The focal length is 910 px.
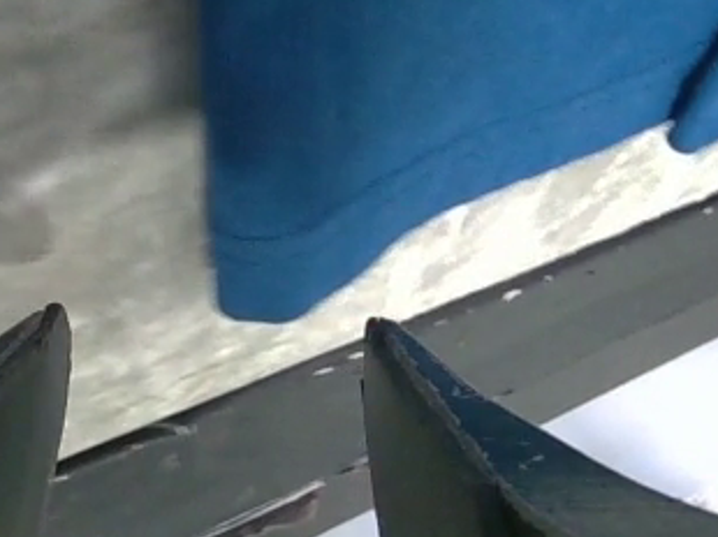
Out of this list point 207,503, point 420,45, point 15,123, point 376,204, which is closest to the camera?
point 15,123

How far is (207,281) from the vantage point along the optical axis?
7.42 inches

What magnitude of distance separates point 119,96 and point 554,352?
22.5 centimetres

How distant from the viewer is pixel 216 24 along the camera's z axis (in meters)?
0.133

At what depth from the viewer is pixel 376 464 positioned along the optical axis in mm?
139

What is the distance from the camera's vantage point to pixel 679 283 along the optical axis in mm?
343

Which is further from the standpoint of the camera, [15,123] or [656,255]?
[656,255]

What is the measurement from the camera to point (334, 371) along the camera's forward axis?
0.251 metres

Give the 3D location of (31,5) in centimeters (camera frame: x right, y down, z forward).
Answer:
(-4.4, -3.5, 11.6)

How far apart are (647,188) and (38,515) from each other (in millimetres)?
200

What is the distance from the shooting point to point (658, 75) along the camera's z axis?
0.682 feet

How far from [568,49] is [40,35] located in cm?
10.4

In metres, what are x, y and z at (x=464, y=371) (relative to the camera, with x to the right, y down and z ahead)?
(0.033, 0.033, 0.297)

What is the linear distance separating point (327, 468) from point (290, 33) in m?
0.184

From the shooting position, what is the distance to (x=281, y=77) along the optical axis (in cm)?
14.4

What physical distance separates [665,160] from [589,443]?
22.3cm

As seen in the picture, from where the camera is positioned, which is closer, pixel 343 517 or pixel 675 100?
pixel 675 100

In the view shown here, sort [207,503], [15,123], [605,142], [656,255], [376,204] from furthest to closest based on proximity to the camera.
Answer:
1. [656,255]
2. [207,503]
3. [605,142]
4. [376,204]
5. [15,123]

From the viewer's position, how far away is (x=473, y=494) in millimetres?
81

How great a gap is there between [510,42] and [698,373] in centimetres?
33.2

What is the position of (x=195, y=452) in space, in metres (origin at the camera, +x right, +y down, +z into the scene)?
(-0.044, 0.049, 0.243)

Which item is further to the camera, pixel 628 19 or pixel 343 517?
pixel 343 517

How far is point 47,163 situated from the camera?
0.139 metres
